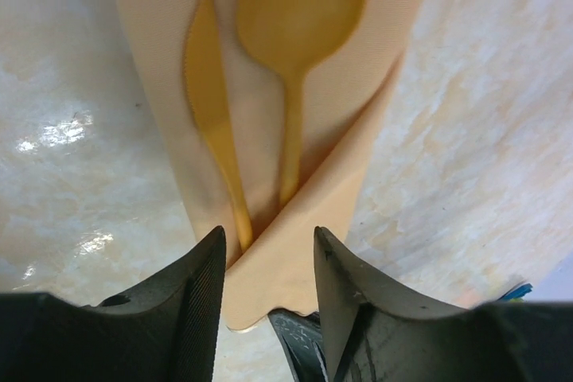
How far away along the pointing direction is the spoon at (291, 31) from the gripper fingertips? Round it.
3 cm
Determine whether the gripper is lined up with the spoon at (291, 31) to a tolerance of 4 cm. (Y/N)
N
